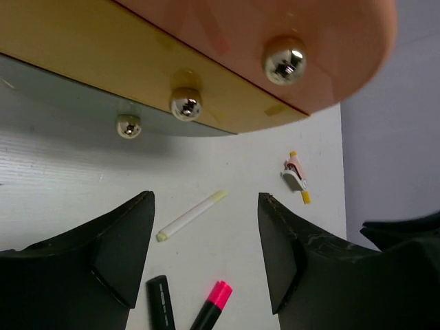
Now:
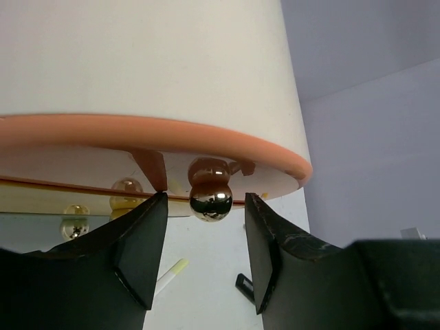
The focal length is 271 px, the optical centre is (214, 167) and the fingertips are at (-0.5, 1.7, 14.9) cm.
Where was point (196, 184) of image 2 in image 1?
[271, 38]
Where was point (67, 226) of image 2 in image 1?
[122, 122]
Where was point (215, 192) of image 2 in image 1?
[290, 47]
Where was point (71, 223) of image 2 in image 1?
[126, 119]
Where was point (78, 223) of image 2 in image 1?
[132, 121]
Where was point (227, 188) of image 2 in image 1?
[303, 46]
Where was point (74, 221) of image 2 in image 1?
[128, 118]
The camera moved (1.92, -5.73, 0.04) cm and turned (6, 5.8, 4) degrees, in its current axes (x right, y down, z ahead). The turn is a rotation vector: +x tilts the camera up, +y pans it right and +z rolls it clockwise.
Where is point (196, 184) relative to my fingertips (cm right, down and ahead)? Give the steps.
Same point in image 1: (271, 38)
Lens distortion: small
Without the rotation = (271, 38) rotated by (-6, -5.8, -4) degrees = (233, 70)
Shift in y = 70 − 184 = -114 px
Pixels from centre = 70 − 167 = -97 px
Depth = (focal length × move down − pixels from centre × move ahead) ÷ shift = (271 × (-5.73) − (-97) × 0.04) ÷ (-114) = (-1552.83 − (-3.88)) ÷ (-114) = -1548.95 ÷ (-114) = 13.6 cm
Right of the camera = (x − centre x) × depth ÷ focal length = (196 − 214) × 13.6 ÷ 271 = -0.9 cm
Down from the camera = (y − centre y) × depth ÷ focal length = (184 − 167) × 13.6 ÷ 271 = 0.9 cm
From the fingertips = (right, down, depth) − fingertips = (-0.9, 0.9, 13.6) − (-0.5, 1.7, 14.9) = (-0.4, -0.8, -1.3) cm
Between the fingers? maybe
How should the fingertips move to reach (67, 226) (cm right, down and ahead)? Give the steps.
Same point in image 1: (122, 122)
Lens distortion: small
Without the rotation = (122, 122) rotated by (-6, -5.8, -4) degrees = (89, 157)
Shift in y = 157 − 226 = -69 px
Pixels from centre = 157 − 167 = -10 px
Depth = (focal length × move down − pixels from centre × move ahead) ÷ shift = (271 × (-5.73) − (-10) × 0.04) ÷ (-69) = (-1552.83 − (-0.4)) ÷ (-69) = -1552.43 ÷ (-69) = 22.5 cm
Right of the camera ≈ -12.4 cm
Down from the camera ≈ 5.0 cm
From the fingertips = (right, down, depth) − fingertips = (-12.4, 5.0, 22.5) − (-0.5, 1.7, 14.9) = (-11.9, 3.3, 7.6) cm
Between the fingers? no
